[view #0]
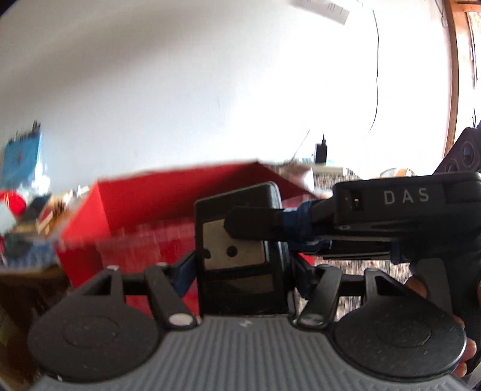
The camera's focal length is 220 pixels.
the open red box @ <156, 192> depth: 35.2 centimetres
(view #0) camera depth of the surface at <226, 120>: 71.1 centimetres
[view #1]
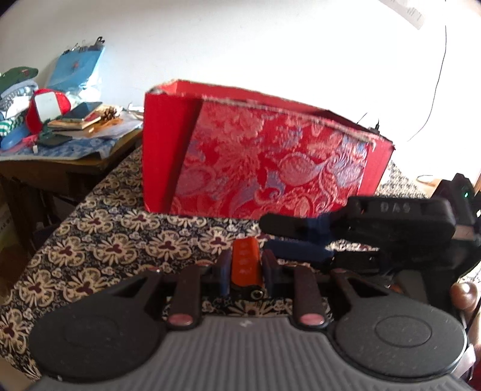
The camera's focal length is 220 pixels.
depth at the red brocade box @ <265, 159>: 21.5 centimetres
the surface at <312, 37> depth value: 59.2 centimetres
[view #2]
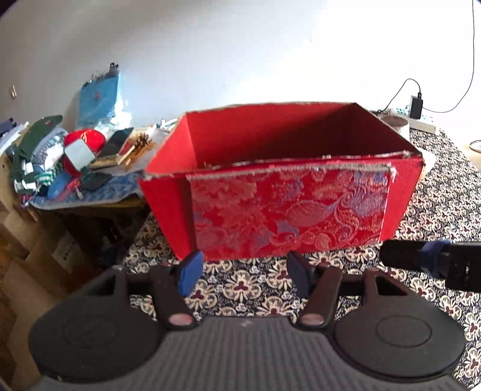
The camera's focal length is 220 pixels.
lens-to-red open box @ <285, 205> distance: 20.6 centimetres
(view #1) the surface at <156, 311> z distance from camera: 7.2 centimetres
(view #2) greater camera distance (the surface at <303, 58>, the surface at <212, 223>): the surface at <303, 58>
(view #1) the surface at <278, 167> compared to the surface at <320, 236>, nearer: the surface at <320, 236>
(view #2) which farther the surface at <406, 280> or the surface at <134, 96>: the surface at <134, 96>
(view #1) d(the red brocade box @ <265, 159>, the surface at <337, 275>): 14.8 centimetres
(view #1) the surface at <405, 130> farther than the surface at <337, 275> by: 66.4 centimetres
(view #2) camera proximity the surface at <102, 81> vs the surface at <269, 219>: the surface at <269, 219>
